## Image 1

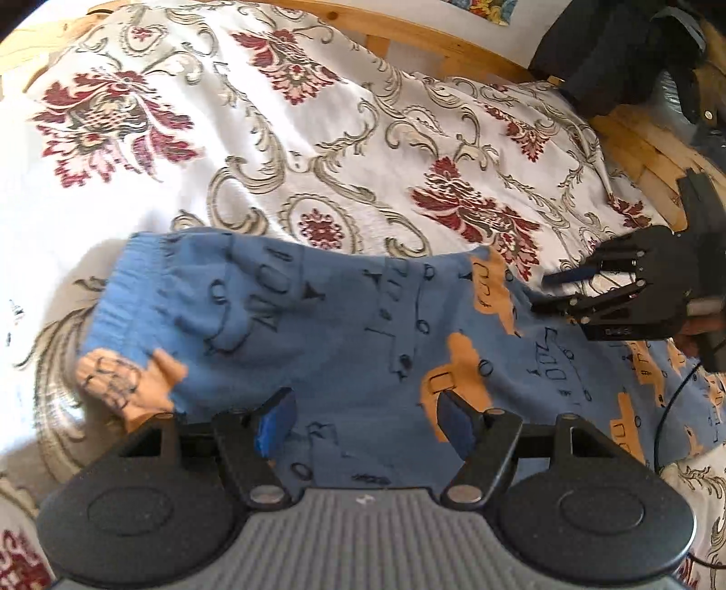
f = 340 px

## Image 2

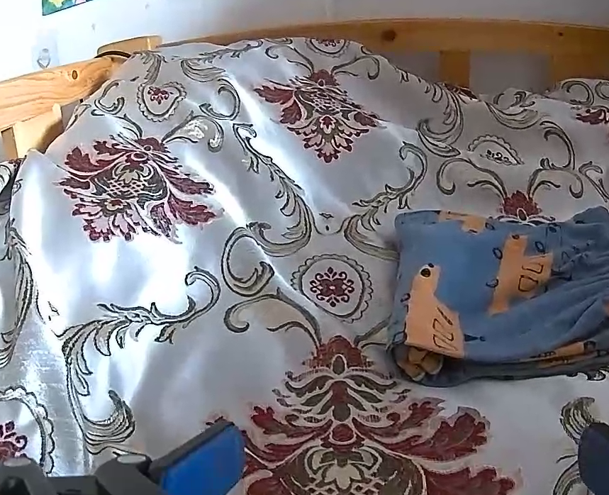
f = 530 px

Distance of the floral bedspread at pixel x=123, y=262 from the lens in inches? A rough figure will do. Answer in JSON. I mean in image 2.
{"result_in": 14}
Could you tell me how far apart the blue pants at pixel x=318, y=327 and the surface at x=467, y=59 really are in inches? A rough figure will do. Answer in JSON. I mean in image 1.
{"result_in": 29}
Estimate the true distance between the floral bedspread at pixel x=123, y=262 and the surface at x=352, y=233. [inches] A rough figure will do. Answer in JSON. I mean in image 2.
{"result_in": 8}
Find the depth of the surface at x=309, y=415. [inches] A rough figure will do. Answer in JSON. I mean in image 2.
{"result_in": 11}
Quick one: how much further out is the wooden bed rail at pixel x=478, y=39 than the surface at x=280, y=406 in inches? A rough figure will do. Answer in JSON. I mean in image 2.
{"result_in": 19}
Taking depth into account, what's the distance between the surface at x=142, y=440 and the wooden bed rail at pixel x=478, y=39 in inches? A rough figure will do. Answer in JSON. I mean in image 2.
{"result_in": 30}
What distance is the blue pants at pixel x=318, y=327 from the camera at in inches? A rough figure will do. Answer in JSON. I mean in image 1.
{"result_in": 6}
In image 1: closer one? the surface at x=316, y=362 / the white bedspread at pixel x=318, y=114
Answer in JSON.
{"result": "surface at x=316, y=362"}
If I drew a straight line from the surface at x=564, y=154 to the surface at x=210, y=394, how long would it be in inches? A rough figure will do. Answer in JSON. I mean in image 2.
{"result_in": 18}
